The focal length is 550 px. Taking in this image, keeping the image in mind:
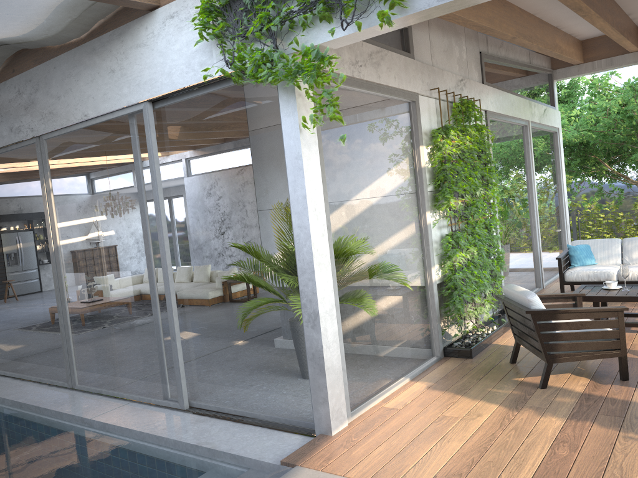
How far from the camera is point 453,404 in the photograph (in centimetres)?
429

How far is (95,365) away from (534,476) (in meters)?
4.35

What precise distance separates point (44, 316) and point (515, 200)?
6.34 metres

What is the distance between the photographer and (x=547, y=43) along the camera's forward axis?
7.73 meters

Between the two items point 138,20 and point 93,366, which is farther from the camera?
point 93,366

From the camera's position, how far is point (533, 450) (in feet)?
11.2

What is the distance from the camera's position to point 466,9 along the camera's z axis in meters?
5.22

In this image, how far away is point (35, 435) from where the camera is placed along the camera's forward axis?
486cm

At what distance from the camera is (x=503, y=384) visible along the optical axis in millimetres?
4627

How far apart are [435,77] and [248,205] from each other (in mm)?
2706

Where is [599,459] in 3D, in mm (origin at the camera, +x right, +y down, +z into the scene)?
(1628, 1284, 3213)

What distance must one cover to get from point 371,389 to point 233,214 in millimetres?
1813

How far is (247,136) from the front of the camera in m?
4.24

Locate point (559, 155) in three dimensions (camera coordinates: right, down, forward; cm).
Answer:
(445, -154, 1020)

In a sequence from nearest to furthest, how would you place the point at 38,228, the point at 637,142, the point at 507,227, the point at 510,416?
the point at 510,416, the point at 38,228, the point at 507,227, the point at 637,142

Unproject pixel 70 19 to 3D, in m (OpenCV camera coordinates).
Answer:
(-2.19, -1.94, 4.87)

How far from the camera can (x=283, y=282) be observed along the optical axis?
13.7 feet

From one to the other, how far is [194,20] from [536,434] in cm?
376

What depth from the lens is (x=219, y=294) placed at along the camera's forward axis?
4.61 m

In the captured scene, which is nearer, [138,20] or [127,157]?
[138,20]

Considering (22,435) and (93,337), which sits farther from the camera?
(93,337)

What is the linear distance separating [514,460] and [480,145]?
12.5 ft

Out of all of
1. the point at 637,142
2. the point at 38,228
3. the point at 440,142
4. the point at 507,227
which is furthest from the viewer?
the point at 637,142
